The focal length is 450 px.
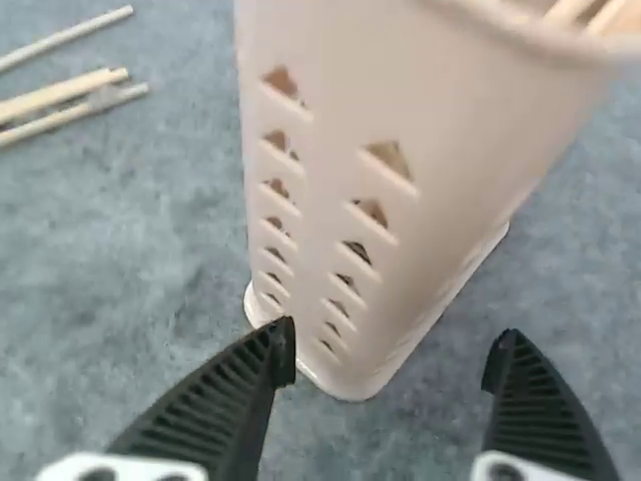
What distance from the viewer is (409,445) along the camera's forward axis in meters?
0.163

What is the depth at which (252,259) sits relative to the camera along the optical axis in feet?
0.520

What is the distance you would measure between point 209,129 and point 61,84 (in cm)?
8.6

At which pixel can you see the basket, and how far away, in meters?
(401, 179), 0.085 meters

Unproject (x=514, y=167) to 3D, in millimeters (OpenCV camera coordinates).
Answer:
(33, -12, 75)

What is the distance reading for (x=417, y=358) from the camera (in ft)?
0.592

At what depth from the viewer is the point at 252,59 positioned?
9.5cm

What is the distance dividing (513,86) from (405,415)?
0.448ft

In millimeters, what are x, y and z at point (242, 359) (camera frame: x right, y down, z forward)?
(-17, 29, 107)

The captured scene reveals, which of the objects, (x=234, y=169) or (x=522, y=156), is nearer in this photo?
(x=522, y=156)

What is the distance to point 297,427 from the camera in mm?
162

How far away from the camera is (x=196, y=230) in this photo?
203mm

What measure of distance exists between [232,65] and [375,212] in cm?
20.8

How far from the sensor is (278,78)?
9.7 centimetres

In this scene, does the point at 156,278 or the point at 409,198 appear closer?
the point at 409,198

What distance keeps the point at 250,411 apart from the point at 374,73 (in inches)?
2.70

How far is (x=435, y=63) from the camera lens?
0.218ft

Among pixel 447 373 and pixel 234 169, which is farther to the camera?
pixel 234 169
